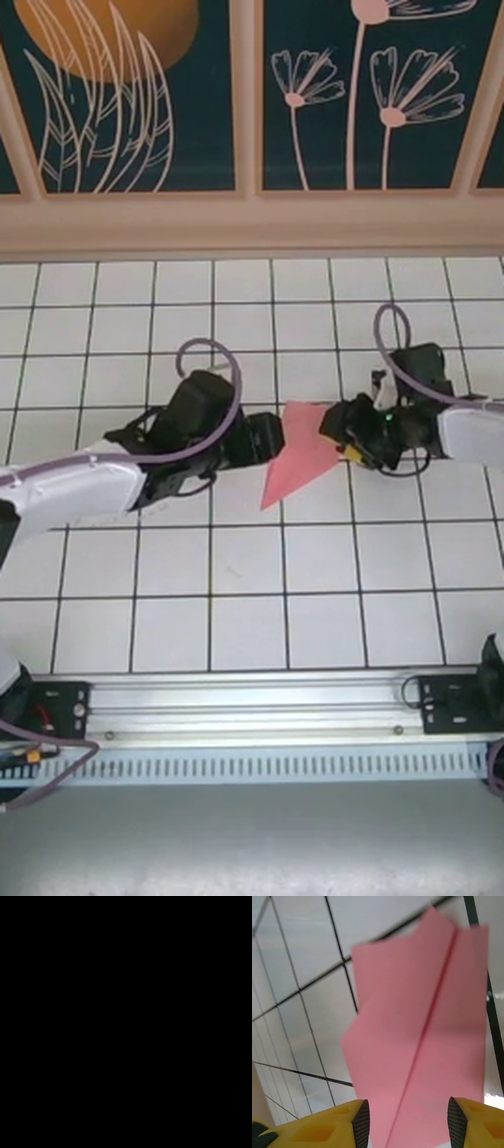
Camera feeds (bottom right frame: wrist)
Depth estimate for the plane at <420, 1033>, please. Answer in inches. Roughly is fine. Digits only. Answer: 5
